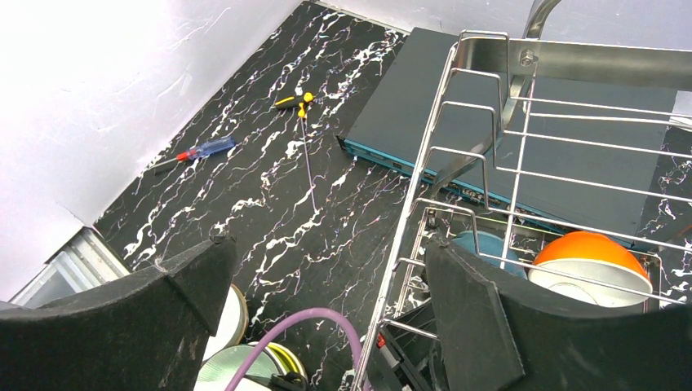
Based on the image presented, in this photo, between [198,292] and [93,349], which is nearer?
[93,349]

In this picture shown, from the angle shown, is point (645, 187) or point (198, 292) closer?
point (198, 292)

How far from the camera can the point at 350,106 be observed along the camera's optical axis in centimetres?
69.9

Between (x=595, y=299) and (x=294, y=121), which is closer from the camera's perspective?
(x=595, y=299)

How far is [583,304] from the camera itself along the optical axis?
0.246 ft

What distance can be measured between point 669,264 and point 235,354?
58.5 cm

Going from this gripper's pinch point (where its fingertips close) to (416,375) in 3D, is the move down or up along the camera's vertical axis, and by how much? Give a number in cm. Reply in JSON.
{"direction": "down", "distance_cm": 13.8}

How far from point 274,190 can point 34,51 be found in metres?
0.405

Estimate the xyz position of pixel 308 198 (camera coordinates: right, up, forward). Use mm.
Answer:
(-69, 1, 632)

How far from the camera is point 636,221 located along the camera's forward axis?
0.467 metres

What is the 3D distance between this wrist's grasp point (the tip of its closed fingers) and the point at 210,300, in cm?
5.1

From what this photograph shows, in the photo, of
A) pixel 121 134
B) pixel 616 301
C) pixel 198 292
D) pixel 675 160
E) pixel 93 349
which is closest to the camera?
pixel 93 349

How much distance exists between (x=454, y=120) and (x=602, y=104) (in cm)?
22.4

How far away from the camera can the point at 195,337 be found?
110mm

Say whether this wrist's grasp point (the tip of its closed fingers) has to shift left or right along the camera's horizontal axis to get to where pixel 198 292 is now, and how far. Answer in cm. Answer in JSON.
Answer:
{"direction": "left", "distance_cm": 3.9}

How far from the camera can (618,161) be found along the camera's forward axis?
19.84 inches

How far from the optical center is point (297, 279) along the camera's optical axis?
22.58 inches

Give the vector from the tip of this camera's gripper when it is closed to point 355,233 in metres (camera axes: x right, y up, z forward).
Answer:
(0.022, -0.039, 0.437)

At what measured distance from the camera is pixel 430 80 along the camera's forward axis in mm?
632

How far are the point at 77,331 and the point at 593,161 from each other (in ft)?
2.010

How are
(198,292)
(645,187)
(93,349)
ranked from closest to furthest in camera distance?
(93,349) < (198,292) < (645,187)

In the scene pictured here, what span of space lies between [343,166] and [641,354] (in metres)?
0.605

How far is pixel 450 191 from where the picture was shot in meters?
0.578

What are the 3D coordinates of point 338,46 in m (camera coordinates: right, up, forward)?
(-0.018, 0.335, 0.775)

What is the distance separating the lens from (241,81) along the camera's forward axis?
0.791 metres

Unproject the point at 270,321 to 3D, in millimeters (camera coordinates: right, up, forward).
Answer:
(-119, -192, 554)

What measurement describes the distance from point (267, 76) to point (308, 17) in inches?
7.45
